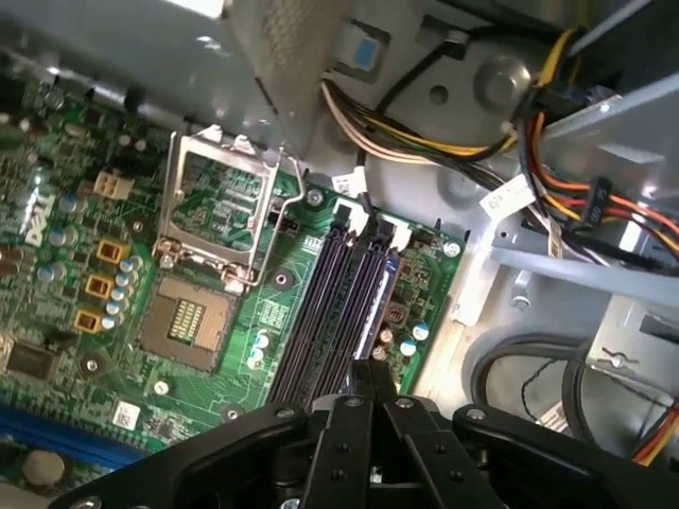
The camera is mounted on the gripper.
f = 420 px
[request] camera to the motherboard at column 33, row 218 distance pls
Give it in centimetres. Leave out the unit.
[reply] 20.4
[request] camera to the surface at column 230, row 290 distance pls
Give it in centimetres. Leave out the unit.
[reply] 20.8
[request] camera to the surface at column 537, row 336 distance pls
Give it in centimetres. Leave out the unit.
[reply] 22.1
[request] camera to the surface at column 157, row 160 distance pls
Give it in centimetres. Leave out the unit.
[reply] 20.2
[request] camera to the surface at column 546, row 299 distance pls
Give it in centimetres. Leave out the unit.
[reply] 22.6
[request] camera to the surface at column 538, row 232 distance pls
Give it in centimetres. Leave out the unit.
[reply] 21.2
